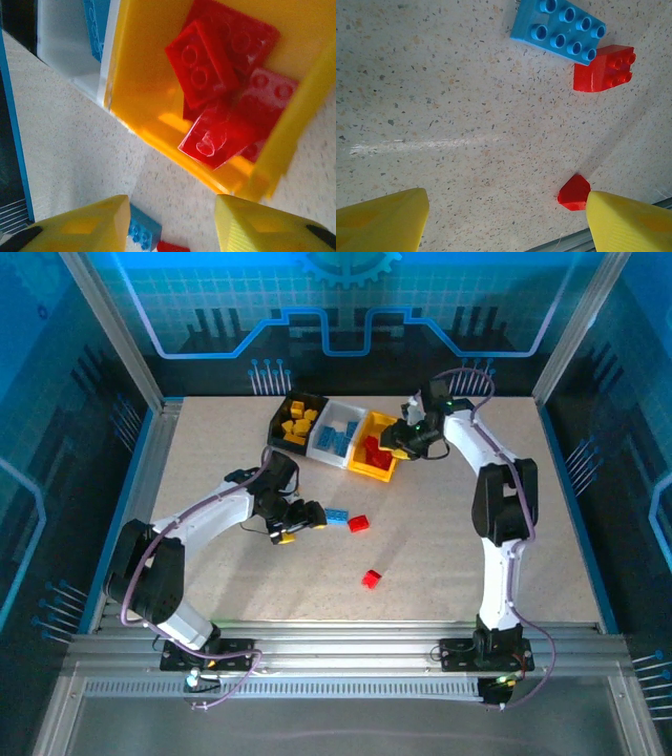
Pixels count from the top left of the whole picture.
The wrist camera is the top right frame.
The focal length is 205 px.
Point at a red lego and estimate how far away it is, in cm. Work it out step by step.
Pixel: (601, 70)
Edges: (573, 78), (634, 59)
Size in pixels = sqrt((634 - 573)^2 + (78 - 59)^2) = 64 px
True size: about 5.2 cm
Distance from the camera = focal length * true size / size in pixels = 205 * 5.2 / 64 = 16.7 cm
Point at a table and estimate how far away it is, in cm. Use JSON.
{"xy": [468, 132], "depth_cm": 15.8}
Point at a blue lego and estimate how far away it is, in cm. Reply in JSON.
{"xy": [559, 29], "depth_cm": 13.3}
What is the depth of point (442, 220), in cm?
18.5
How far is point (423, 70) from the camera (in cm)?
12.6
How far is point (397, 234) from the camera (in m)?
0.07
